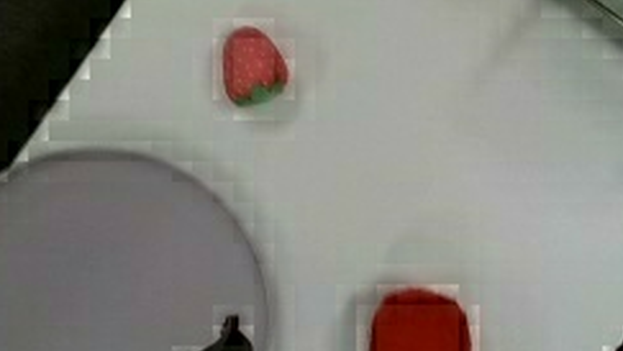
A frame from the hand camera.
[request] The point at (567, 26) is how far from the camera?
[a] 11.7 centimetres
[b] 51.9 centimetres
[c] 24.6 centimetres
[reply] b
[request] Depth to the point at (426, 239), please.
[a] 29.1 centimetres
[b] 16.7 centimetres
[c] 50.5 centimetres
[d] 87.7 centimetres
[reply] c
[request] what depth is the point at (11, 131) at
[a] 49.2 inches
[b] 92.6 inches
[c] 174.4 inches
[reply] a
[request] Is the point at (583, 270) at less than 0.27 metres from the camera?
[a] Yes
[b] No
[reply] b
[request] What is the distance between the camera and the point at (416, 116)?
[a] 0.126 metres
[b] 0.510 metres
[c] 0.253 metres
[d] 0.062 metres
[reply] b
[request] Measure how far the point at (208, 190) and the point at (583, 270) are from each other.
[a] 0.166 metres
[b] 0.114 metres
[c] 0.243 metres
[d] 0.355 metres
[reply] c
